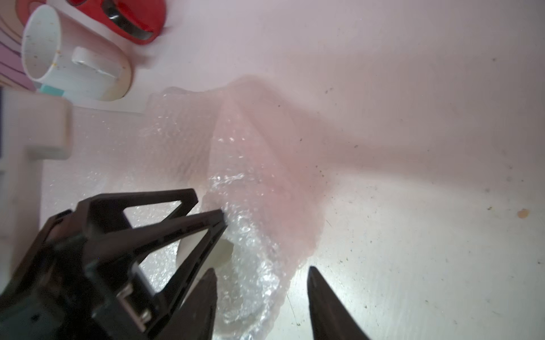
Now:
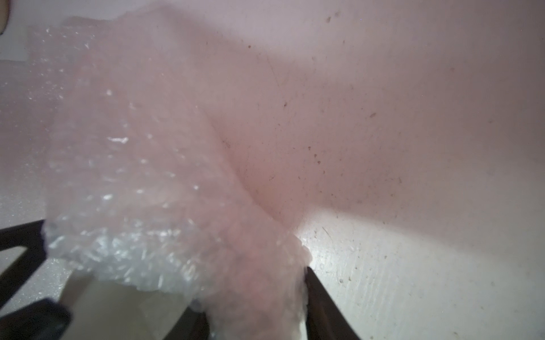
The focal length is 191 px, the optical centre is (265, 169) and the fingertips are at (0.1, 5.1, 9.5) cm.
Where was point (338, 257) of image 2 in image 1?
[338, 242]
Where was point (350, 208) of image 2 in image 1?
[344, 206]
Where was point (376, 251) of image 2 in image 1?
[364, 237]
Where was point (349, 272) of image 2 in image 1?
[346, 253]
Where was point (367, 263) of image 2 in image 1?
[359, 246]
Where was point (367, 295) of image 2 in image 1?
[360, 271]
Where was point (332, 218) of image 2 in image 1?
[333, 214]
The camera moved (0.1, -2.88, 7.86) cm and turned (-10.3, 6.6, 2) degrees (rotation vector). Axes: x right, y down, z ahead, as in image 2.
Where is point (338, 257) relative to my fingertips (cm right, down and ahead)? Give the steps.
Match in image 1: (338, 242)
Lens distortion: small
Without the rotation = (338, 242) rotated by (10.3, -6.6, -2) degrees = (313, 201)
Shift in y = 201 - 257 = -56 px
Pixels from centre = 201 - 169 = 32 px
Depth = (focal length × move down - pixels from centre × move ahead) / shift = (191 × (-2.88) - 32 × 7.86) / (-56) = (-550.08 - 251.52) / (-56) = -801.6 / (-56) = 14.3 cm
Right of the camera ≈ 5.5 cm
Down from the camera ≈ 6.2 cm
Offset = (right, down, depth) - fingertips = (5.5, 6.2, 14.3) - (0.1, 5.1, 9.5) = (5.4, 1.1, 4.8) cm
Is that point where the fingertips would close? no
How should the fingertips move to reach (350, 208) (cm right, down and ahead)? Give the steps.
Match in image 1: (344, 206)
Lens distortion: small
Without the rotation = (344, 206) rotated by (10.3, -6.6, -2) degrees = (319, 168)
Shift in y = 168 - 208 = -40 px
Pixels from centre = 168 - 169 = -1 px
Depth = (focal length × move down - pixels from centre × move ahead) / shift = (191 × (-2.88) - (-1) × 7.86) / (-40) = (-550.08 - (-7.86)) / (-40) = -542.22 / (-40) = 13.6 cm
Right of the camera ≈ 6.1 cm
Down from the camera ≈ 2.5 cm
Offset = (right, down, depth) - fingertips = (6.1, 2.5, 13.6) - (0.1, 5.1, 9.5) = (6.0, -2.6, 4.1) cm
Is that point where the fingertips would close? no
